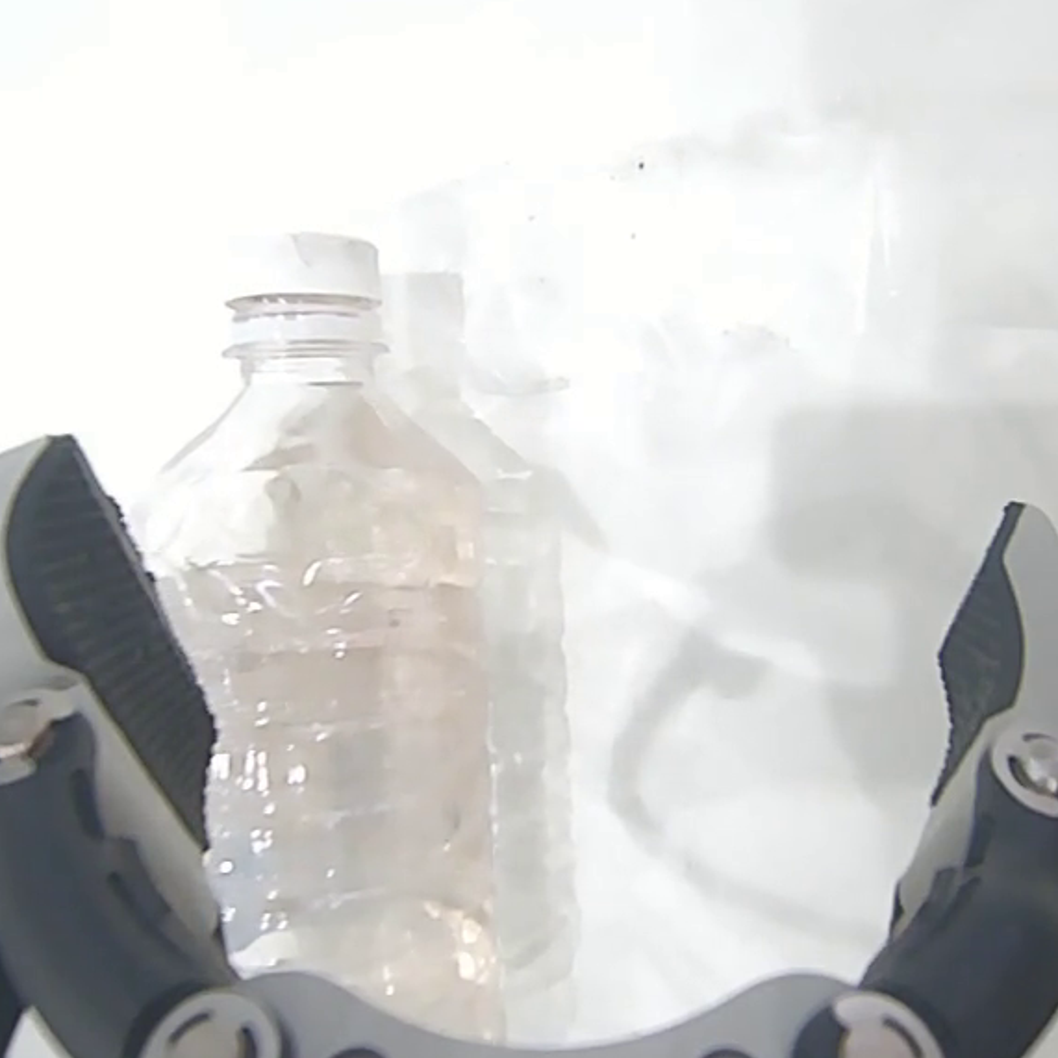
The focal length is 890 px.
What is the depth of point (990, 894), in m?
0.072
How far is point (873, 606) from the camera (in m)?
0.179
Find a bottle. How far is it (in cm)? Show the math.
Location: (521, 601)
Opposite edges: (444, 275), (571, 971)
Apparent size = sqrt((571 - 444)^2 + (971 - 275)^2) = 707 px
Actual size: about 16.4 cm
Distance = focal length * actual size / apparent size = 890 * 16.4 / 707 = 20.6 cm
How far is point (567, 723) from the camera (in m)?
0.200
